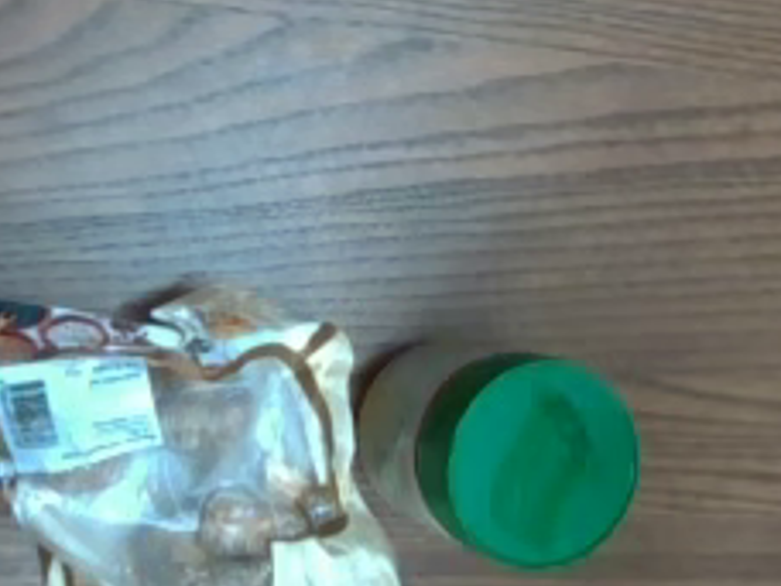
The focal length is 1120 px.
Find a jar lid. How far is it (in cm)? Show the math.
Position in the image: (525, 436)
Edge pixels: (419, 462), (638, 462)
Size in the image = 638 - 419 = 219 px
Real size ~ 7.0 cm
Distance = focal length * real size / size in the image = 1120 * 7.0 / 219 = 35.8 cm
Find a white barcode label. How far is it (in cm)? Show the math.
Position in the image: (77, 406)
Edge pixels: (1, 426), (148, 390)
Size in the image = sqrt((148 - 1)**2 + (426 - 390)**2) = 151 px
Real size ~ 4.7 cm
Distance = focal length * real size / size in the image = 1120 * 4.7 / 151 = 34.9 cm
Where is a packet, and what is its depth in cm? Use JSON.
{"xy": [155, 430], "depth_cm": 35.4}
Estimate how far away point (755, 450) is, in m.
0.459
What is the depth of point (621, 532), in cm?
44.7
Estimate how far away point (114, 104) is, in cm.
38.3
